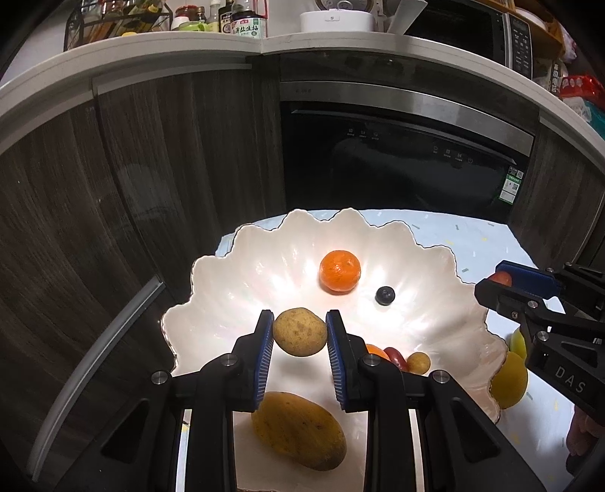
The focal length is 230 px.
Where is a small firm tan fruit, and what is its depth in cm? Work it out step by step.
Position in the image: (300, 332)
Edges: (280, 313), (318, 351)
Size in pixels = √((318 − 280)² + (351 − 313)²) = 54 px
Real size ≈ 2.6 cm
Distance = focal length × real size ÷ size in pixels = 230 × 2.6 ÷ 54 = 11.1 cm
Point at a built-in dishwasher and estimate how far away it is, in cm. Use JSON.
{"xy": [408, 159], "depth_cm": 42.7}
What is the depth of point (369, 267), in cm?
26.4
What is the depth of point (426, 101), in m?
0.32
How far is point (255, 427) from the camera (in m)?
0.12
